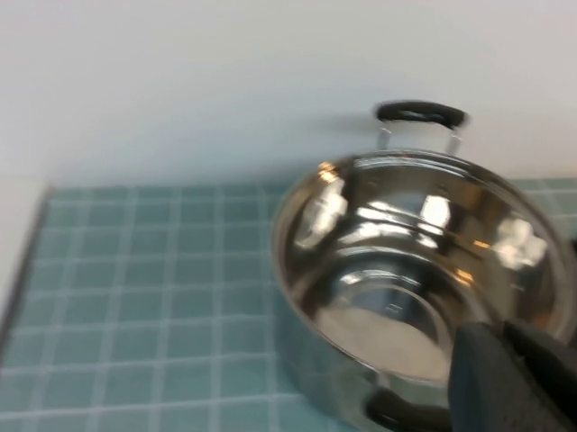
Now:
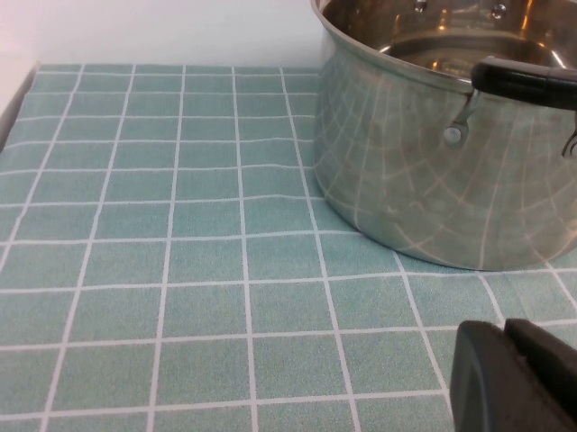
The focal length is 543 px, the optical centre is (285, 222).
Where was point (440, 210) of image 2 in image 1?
[358, 413]
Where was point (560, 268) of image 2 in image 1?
out of view
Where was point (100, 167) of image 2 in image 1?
[102, 321]
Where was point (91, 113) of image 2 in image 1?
[96, 253]
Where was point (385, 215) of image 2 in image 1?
[321, 400]
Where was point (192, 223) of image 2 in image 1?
[173, 386]
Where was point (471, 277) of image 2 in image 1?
out of view
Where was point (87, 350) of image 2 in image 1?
out of view
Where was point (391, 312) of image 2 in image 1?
out of view
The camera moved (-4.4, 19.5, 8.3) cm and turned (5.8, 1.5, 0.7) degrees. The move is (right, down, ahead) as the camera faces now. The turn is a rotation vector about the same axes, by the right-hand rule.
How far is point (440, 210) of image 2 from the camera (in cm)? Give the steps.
Match in image 1: (358, 413)
Lens distortion: small
Without the rotation = (358, 413) rotated by (-5.8, -1.5, -0.7) degrees = (349, 476)
Disparity in y = 476 − 210 = 266 px
Pixels from centre = 476 − 222 = 254 px
Depth = (focal length × move down − pixels from centre × move ahead) / disparity = (543 × 19.5 − 254 × 8.3) / 266 = (10588.5 − 2108.2) / 266 = 8480.3 / 266 = 31.9 cm
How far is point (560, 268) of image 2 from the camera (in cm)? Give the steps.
Match in image 1: out of view, so can't triangulate
Depth by eye ≈ 36.1 cm
